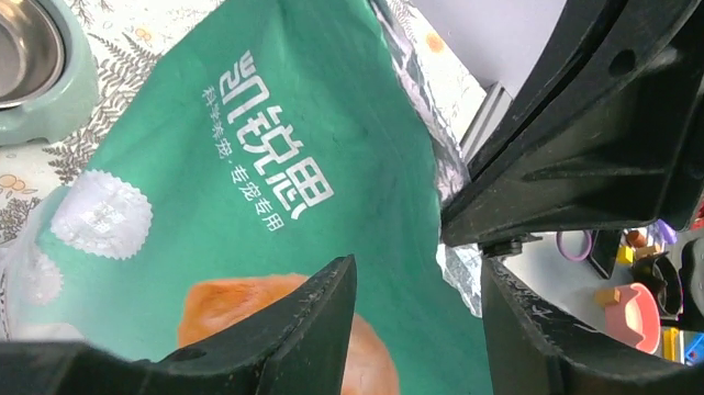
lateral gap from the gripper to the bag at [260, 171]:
Left: 0.054 meters
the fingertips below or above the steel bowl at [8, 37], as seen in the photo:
Below
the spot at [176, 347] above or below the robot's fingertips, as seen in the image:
Below
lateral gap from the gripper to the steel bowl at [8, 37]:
Left: 0.326 meters
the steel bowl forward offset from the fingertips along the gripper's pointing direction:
0.258 meters
